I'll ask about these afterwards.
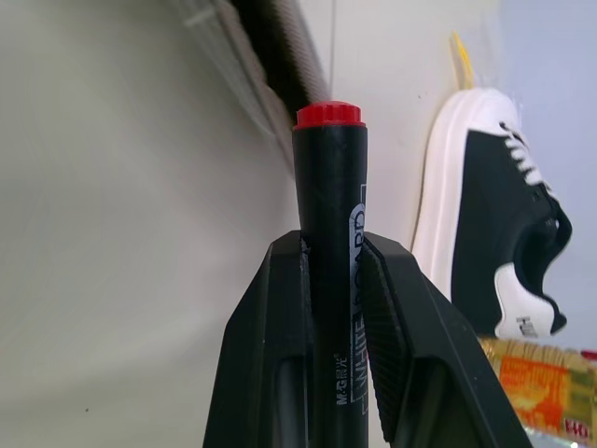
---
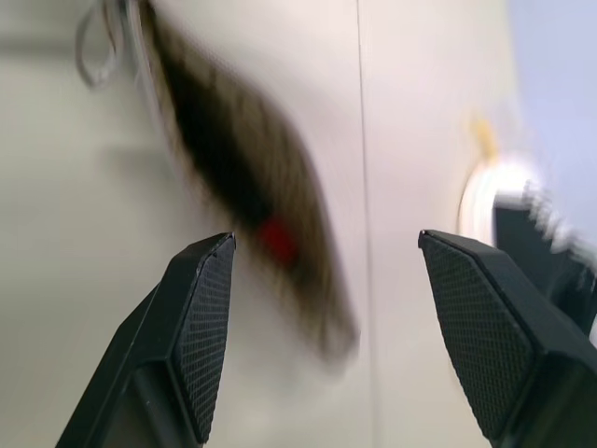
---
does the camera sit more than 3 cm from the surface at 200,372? Yes.
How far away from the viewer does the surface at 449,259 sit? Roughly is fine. About 8 cm.
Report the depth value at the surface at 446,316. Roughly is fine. About 9 cm.
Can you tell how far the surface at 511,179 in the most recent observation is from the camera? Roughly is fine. About 39 cm.
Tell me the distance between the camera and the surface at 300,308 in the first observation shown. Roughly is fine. About 7 cm.
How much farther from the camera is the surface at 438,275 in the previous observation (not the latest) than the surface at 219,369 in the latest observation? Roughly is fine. 23 cm.
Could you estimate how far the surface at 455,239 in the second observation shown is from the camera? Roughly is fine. About 9 cm.
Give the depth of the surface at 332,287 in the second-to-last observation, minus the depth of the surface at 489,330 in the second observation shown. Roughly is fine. 2 cm.
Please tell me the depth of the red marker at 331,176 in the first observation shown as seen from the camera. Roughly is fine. About 8 cm.
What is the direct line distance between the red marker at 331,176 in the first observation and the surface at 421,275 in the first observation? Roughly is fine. About 3 cm.
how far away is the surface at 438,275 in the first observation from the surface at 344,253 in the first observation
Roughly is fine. About 25 cm.
